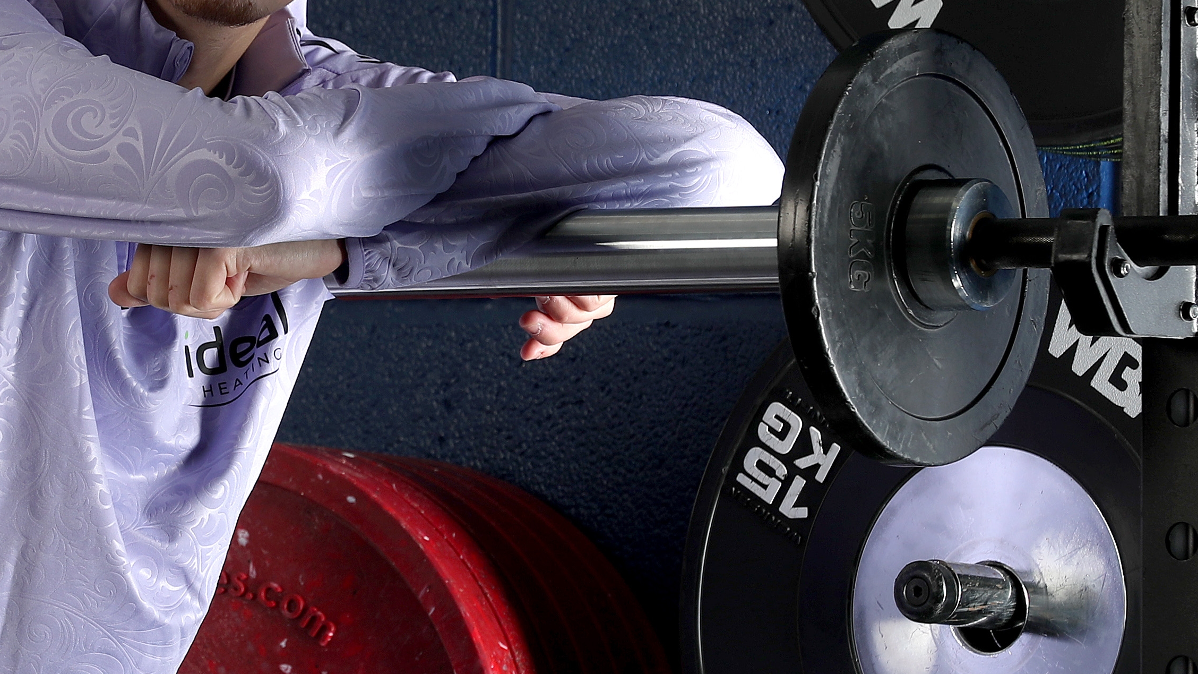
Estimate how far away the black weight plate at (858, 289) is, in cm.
289.3
